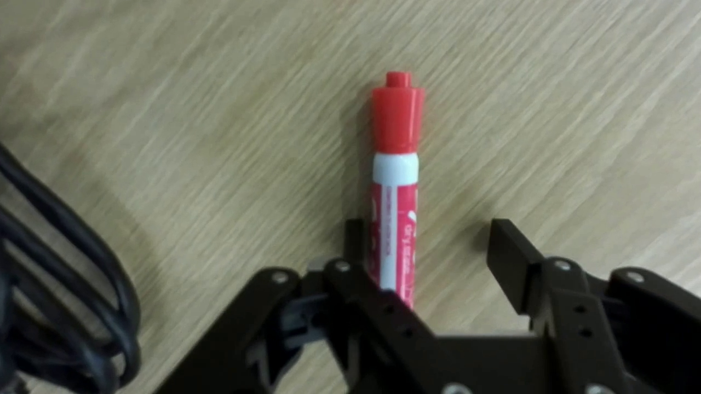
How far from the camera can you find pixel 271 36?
139 millimetres

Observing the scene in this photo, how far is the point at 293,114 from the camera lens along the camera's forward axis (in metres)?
0.147

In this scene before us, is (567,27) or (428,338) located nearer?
(428,338)

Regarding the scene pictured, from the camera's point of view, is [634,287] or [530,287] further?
[530,287]

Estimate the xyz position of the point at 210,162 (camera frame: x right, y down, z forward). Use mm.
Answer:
(-54, -13, 150)

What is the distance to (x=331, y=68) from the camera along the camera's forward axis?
0.470 feet

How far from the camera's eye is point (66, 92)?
140 millimetres

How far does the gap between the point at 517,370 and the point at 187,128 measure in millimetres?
129

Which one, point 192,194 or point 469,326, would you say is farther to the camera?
point 469,326

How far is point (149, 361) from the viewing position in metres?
0.172

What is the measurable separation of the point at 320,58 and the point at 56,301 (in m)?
0.113

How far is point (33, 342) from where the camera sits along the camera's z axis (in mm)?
154

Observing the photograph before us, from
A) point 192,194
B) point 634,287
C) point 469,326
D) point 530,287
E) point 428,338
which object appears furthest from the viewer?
point 469,326

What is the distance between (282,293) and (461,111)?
0.094m

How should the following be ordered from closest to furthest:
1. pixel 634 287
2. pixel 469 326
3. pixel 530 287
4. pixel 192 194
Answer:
pixel 634 287, pixel 530 287, pixel 192 194, pixel 469 326

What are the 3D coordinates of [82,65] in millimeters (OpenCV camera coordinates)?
(-93, -45, 138)

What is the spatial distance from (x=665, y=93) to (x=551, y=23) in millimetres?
54

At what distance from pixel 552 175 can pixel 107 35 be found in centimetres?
17.1

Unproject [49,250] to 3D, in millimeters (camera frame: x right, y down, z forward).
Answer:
(-92, 16, 121)

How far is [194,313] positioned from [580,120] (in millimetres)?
173

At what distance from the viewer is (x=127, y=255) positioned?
0.158 metres

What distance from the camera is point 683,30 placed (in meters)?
0.147

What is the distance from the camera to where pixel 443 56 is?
14.5 cm
